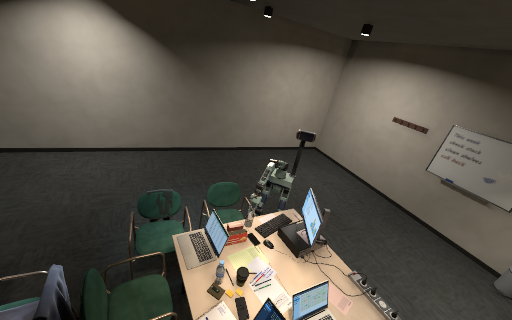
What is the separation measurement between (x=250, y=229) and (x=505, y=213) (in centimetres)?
384.4

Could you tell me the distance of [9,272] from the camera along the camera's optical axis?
2.058m

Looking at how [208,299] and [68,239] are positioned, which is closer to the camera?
[208,299]

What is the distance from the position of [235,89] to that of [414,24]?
10.381ft

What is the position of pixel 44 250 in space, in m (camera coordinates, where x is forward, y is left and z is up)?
(2.308, 2.234, -0.956)

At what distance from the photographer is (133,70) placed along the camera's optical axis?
3.825 metres

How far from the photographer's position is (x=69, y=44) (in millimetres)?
3331

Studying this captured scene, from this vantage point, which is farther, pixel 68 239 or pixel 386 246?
pixel 386 246

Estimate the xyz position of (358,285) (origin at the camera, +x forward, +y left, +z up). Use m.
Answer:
(1.781, -0.836, -1.023)

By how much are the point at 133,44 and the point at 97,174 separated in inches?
88.18

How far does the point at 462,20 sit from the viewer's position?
2.329m

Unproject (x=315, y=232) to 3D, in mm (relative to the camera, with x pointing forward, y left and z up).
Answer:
(1767, -481, -586)

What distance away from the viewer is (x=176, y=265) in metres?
2.450

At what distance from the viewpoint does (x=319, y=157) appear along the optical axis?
20.249ft

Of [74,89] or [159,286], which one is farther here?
[74,89]

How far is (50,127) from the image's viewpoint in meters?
3.722

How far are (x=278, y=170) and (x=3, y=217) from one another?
3.274 meters

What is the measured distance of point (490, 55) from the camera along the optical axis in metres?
3.277

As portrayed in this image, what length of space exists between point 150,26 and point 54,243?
3401mm

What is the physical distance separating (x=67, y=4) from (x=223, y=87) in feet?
8.530

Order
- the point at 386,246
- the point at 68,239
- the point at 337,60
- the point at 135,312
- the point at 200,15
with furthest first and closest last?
the point at 337,60 > the point at 200,15 > the point at 386,246 > the point at 68,239 > the point at 135,312

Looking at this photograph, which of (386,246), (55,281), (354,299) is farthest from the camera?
(386,246)

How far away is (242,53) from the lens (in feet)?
14.619
